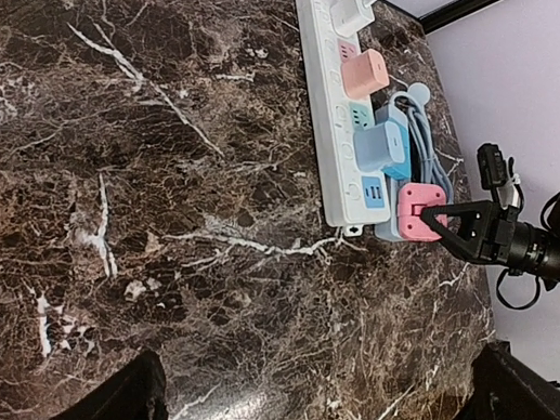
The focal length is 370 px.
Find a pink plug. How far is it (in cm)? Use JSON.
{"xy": [363, 73], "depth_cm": 38.2}
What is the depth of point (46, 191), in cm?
20.0
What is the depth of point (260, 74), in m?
0.360
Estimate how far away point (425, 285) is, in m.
0.478
